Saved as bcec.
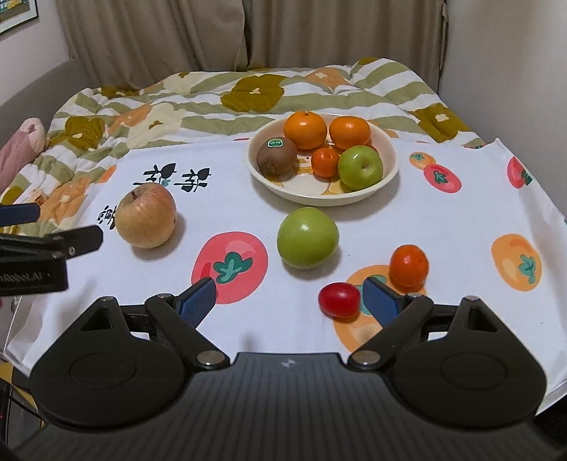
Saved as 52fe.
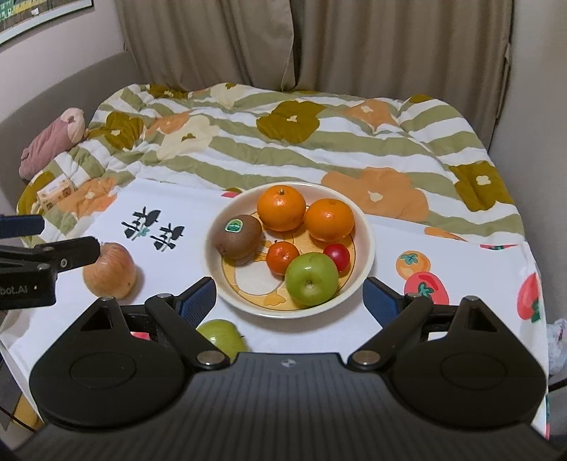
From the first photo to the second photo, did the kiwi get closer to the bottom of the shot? Yes.
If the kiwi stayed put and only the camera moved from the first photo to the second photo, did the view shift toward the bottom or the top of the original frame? The top.
